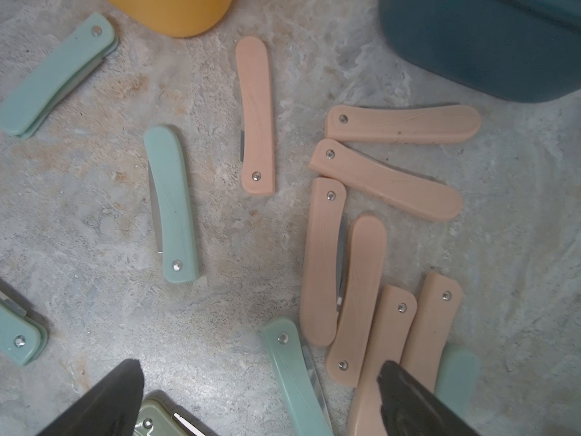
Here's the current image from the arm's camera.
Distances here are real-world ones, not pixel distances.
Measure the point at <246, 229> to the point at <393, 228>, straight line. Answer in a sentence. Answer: The direct distance between the point at <246, 229> and the point at <393, 228> works out to 0.101 metres.
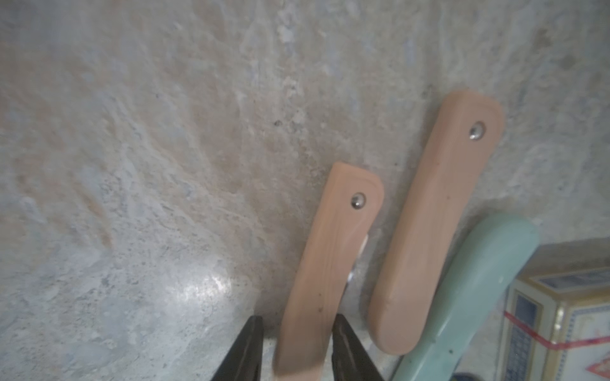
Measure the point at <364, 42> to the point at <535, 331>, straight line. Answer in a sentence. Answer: The direct distance between the point at <364, 42> and the point at <535, 331> works out to 0.128 metres.
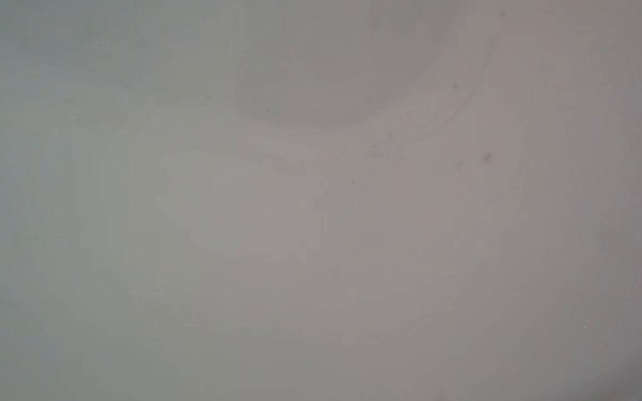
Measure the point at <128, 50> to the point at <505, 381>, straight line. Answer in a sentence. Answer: The direct distance between the point at <128, 50> and the point at <505, 381> works out to 0.128 metres.
